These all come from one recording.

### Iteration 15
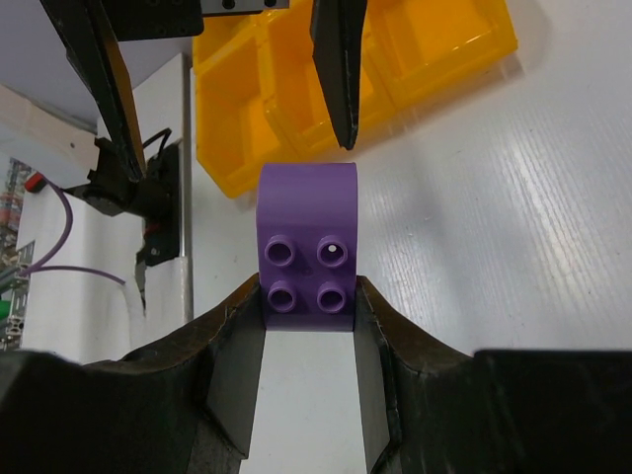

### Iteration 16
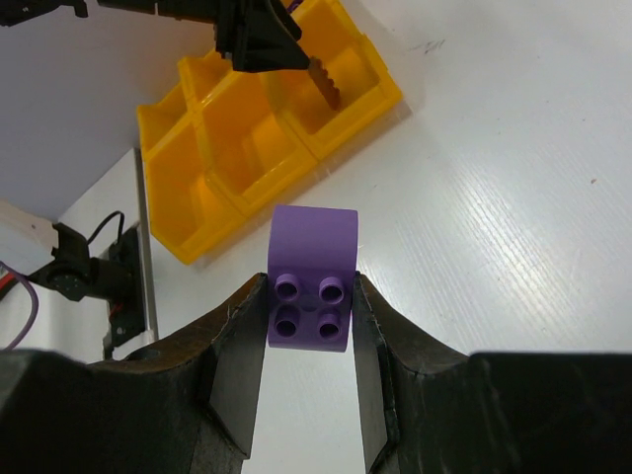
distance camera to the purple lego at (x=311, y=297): 0.14 metres
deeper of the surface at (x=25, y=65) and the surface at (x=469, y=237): the surface at (x=25, y=65)
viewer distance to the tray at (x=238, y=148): 0.57 metres
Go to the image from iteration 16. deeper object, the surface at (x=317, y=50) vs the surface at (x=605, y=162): the surface at (x=317, y=50)
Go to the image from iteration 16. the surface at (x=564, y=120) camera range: 0.35 metres
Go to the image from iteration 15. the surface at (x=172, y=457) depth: 0.06 metres
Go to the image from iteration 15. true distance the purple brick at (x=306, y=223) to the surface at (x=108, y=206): 0.50 metres
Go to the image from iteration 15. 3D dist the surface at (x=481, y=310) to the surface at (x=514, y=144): 0.15 metres
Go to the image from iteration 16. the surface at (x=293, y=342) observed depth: 0.15 metres
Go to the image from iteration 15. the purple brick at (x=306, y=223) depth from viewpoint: 0.12 metres
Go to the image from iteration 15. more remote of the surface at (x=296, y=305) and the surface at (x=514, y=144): the surface at (x=514, y=144)
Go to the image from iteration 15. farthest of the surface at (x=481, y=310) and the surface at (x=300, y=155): the surface at (x=300, y=155)
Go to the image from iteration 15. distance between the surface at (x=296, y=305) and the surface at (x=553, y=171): 0.30 metres
